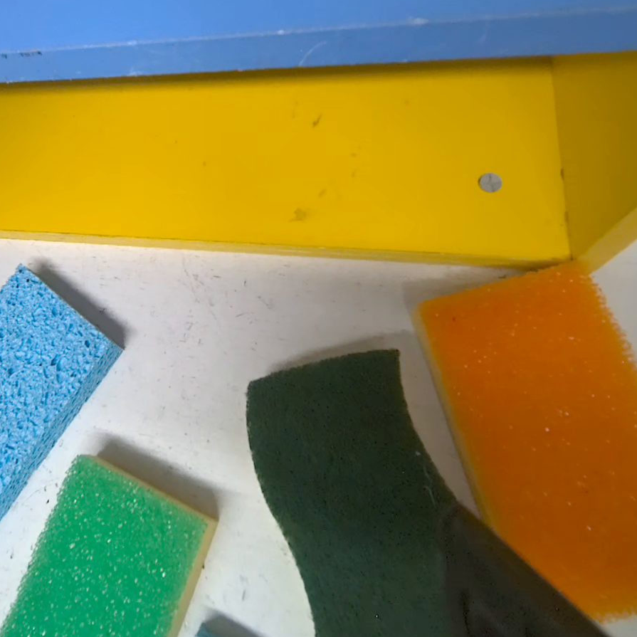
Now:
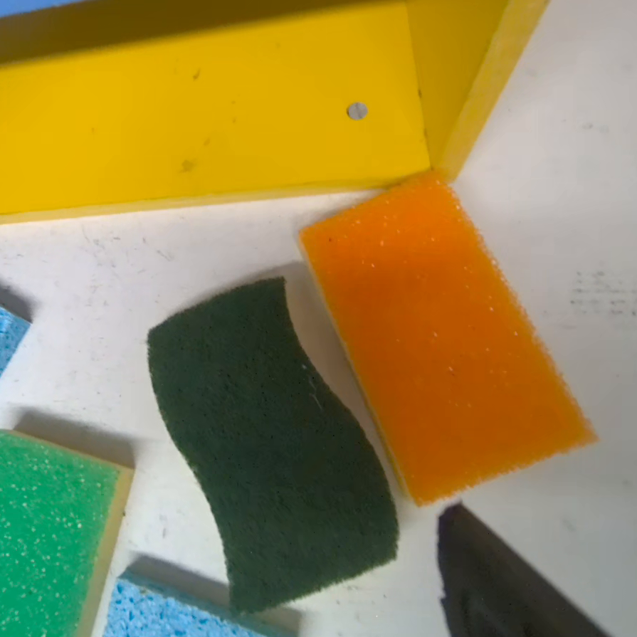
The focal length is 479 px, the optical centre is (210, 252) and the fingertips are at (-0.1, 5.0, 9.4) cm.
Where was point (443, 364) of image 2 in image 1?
[574, 478]
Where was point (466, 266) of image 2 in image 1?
[609, 374]
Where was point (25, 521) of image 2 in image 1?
[107, 558]
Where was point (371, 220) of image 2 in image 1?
[501, 306]
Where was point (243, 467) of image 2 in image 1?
[344, 550]
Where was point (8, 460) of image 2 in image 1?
[96, 491]
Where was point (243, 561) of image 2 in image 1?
out of view
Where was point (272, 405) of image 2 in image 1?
[380, 489]
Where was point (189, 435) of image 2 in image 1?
[286, 503]
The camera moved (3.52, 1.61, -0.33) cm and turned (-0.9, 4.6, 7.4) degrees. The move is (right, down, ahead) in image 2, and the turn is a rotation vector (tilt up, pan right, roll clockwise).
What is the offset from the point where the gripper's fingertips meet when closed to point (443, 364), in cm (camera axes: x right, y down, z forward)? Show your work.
In image 1: (574, 478)
Lens distortion: small
With the camera's turn undone = (574, 478) rotated by (0.9, -4.6, -7.4) degrees = (538, 413)
Disparity in x = 538 - 443 = 95 px
Pixels from centre = 538 - 210 = 328 px
Depth = (focal length × move right - pixels from centre × move ahead) / disparity = (479 × 3.52 - 328 × (-0.33)) / 95 = (1686.08 - (-108.24)) / 95 = 1794.32 / 95 = 18.9 cm
Right of the camera ≈ 9.2 cm
Down from the camera ≈ 4.1 cm
From the fingertips = (right, down, depth) - fingertips = (9.2, 4.1, 18.9) - (-0.1, 5.0, 9.4) = (9.3, -0.9, 9.5) cm
Between the fingers? no
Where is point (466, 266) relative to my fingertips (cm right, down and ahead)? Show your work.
In image 1: (609, 374)
Lens distortion: small
With the camera's turn undone = (609, 374) rotated by (0.9, -4.6, -7.4) degrees = (558, 312)
Disparity in x = 558 - 466 = 92 px
Pixels from centre = 558 - 210 = 348 px
Depth = (focal length × move right - pixels from centre × move ahead) / disparity = (479 × 3.52 - 348 × (-0.33)) / 92 = (1686.08 - (-114.84)) / 92 = 1800.92 / 92 = 19.6 cm
Right of the camera = (x - centre x) × depth / focal length = (466 - 210) × 19.6 / 479 = 10.5 cm
Down from the camera = (y - centre y) × depth / focal length = (266 - 252) × 19.6 / 479 = 0.6 cm
From the fingertips = (right, down, depth) - fingertips = (10.5, 0.6, 19.6) - (-0.1, 5.0, 9.4) = (10.6, -4.4, 10.2) cm
Between the fingers? no
